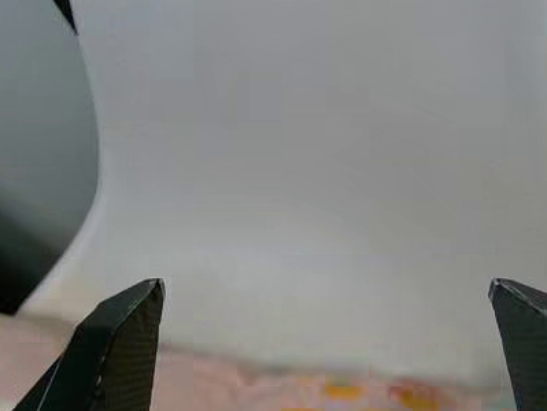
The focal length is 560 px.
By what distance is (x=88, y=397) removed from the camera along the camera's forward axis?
7.3 cm

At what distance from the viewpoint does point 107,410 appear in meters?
0.077

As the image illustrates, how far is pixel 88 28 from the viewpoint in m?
0.418

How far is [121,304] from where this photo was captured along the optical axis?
0.098 meters

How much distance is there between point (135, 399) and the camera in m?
0.089

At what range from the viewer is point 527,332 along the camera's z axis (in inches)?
3.70

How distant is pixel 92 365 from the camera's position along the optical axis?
78 mm

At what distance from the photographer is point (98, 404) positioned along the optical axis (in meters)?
0.074

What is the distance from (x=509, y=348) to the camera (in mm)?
106
